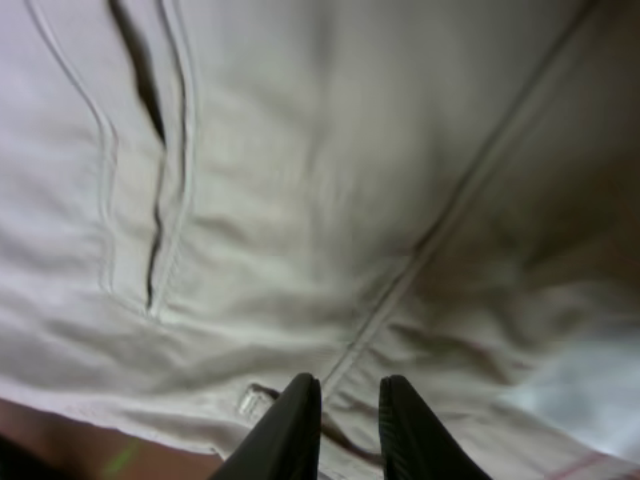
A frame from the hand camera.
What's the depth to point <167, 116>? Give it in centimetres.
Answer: 14.4cm
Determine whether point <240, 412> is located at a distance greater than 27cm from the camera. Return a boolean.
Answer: False
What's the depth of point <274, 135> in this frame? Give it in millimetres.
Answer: 127mm
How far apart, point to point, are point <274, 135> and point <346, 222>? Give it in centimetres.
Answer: 3.3cm
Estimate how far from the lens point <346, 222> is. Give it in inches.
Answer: 5.1in
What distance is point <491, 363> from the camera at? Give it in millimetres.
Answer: 129mm
